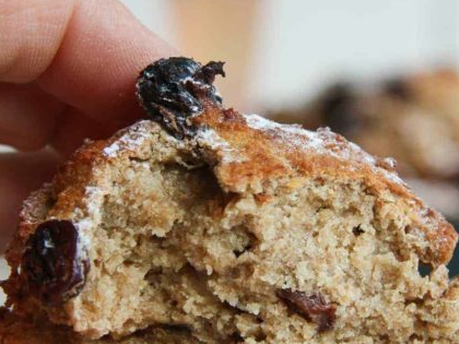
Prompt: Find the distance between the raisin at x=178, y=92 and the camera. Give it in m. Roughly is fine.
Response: 0.28 m

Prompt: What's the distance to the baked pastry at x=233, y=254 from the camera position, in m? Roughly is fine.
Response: 0.28 m

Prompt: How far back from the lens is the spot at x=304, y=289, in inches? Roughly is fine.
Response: 11 in

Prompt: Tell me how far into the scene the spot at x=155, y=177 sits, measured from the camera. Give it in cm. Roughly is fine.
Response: 28 cm

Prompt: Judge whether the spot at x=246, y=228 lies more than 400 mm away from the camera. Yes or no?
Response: No

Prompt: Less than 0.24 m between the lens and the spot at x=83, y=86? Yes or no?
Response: No

